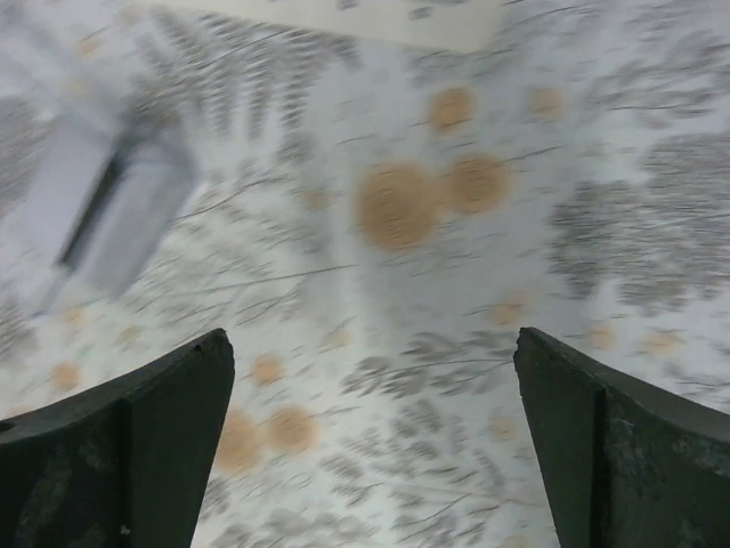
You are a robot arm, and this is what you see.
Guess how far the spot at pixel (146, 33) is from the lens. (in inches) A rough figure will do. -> The depth is 11 in.
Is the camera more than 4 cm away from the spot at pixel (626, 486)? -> yes
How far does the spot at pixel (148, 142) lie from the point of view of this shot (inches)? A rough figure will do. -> The camera is 11 in from the spot at pixel (148, 142).
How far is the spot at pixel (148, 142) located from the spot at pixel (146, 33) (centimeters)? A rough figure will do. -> approx 6 cm
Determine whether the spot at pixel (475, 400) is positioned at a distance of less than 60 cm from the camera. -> yes
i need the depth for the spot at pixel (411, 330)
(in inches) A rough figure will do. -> It's 10 in away.
